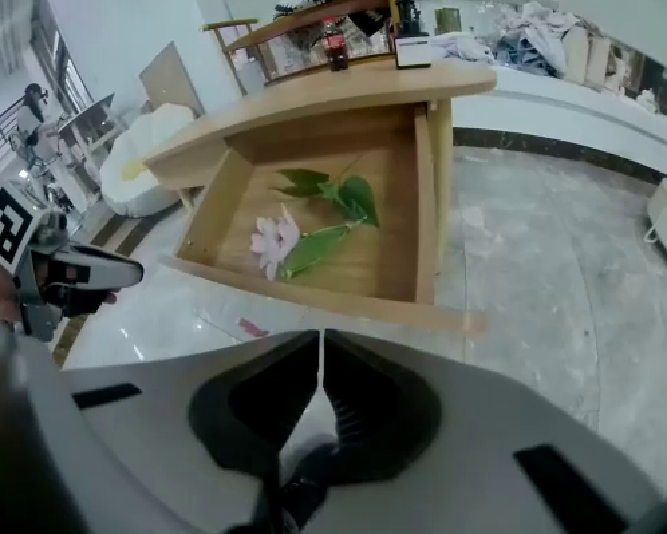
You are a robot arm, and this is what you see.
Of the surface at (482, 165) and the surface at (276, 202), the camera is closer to the surface at (276, 202).
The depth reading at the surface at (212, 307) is 63.3 centimeters.
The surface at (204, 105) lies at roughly 98.1 centimeters from the camera.
